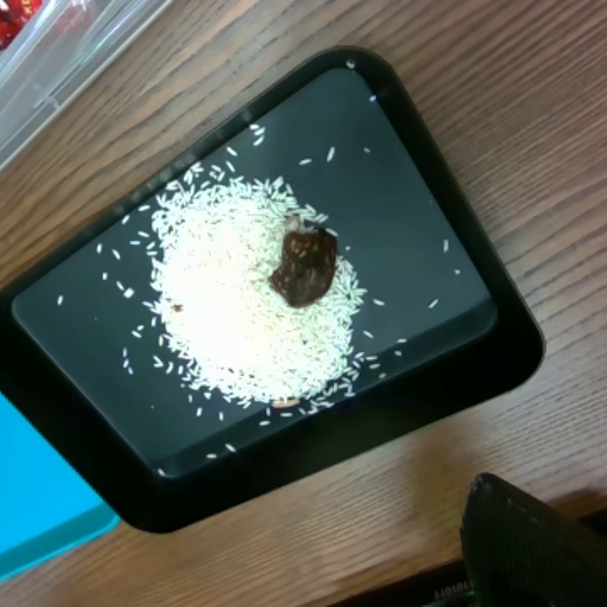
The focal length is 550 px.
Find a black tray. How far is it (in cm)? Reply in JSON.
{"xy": [113, 415], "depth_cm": 37.2}
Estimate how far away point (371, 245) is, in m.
0.291
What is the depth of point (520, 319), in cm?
27.5
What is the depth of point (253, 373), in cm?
33.7
